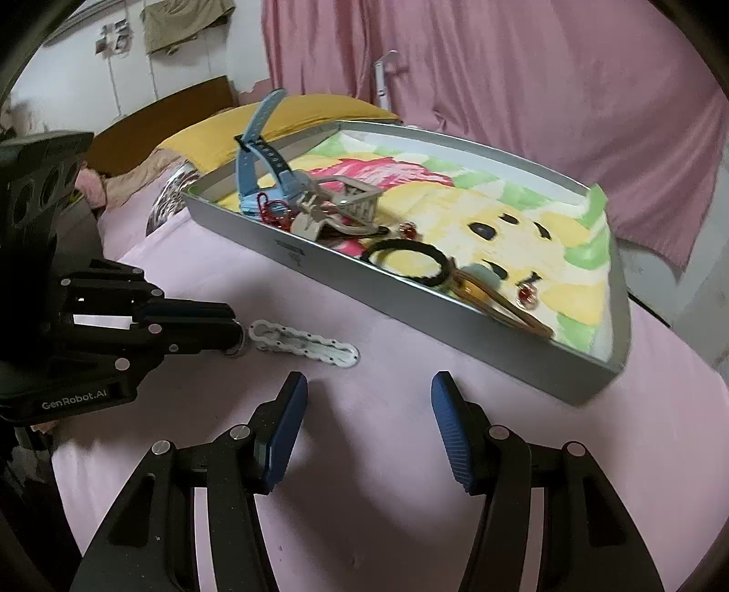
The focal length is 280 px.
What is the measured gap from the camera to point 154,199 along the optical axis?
114.5 centimetres

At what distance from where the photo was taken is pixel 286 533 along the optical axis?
0.085 metres

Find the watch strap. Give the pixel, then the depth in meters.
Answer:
[247,176], 0.203 meters

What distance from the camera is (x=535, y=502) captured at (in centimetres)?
8.5

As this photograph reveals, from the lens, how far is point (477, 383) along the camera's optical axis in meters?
0.126

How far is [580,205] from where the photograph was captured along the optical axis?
0.220m

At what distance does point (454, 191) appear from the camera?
23.9 centimetres

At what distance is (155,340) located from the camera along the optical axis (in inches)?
3.83

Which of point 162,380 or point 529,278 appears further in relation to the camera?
point 529,278

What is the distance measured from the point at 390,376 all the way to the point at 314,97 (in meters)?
0.860

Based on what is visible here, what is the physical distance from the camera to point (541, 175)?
0.799 feet

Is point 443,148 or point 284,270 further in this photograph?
point 443,148

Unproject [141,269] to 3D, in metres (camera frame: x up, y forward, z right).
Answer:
(0.023, 0.131, -0.140)

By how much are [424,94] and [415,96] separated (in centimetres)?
4.9

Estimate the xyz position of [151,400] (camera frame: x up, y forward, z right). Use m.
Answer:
(-0.054, 0.122, -0.126)

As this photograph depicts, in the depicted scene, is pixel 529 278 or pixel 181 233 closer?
pixel 529 278

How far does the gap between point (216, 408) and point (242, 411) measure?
1.6 centimetres

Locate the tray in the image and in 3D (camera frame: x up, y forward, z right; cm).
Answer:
[455, 328], at (-1.0, 12.3, 4.1)

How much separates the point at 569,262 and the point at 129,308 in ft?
0.972
